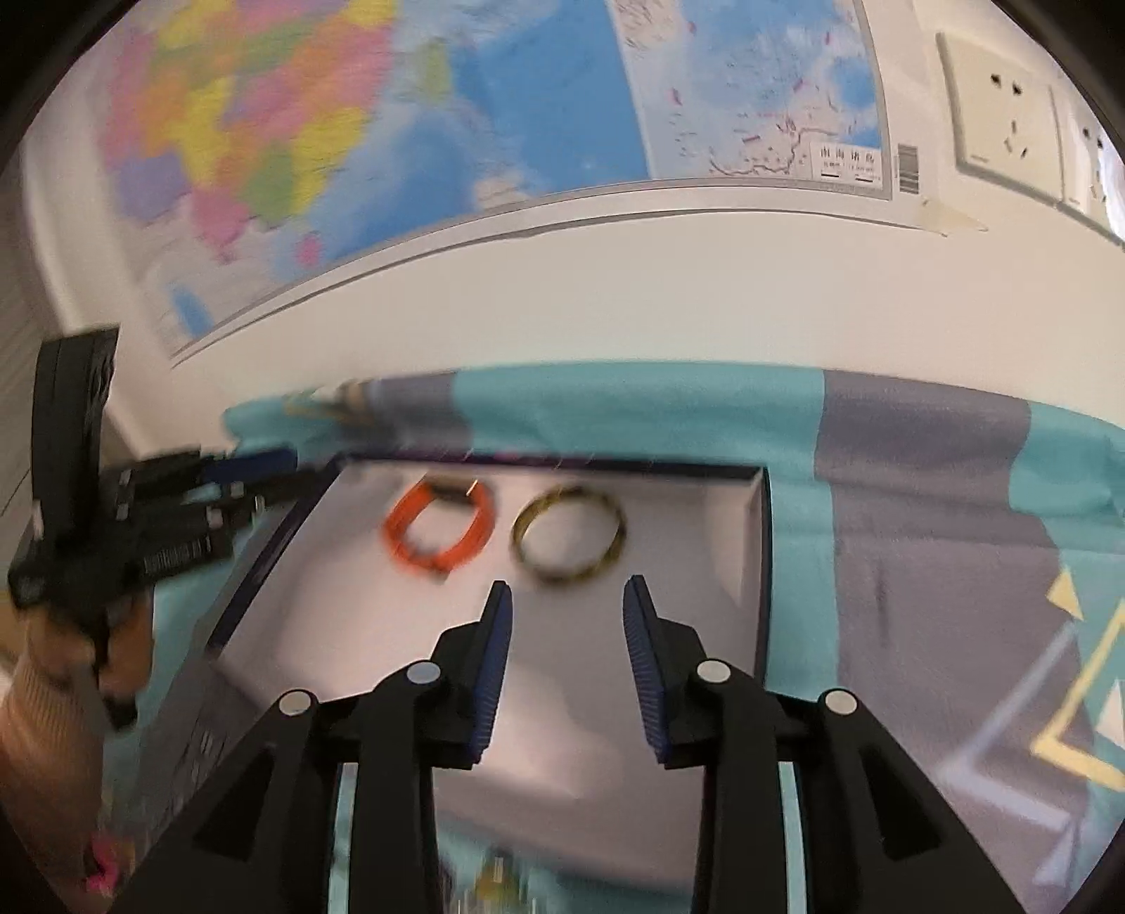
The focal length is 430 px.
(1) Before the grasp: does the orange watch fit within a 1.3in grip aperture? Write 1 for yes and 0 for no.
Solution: 0
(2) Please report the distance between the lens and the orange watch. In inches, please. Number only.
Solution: 10.4
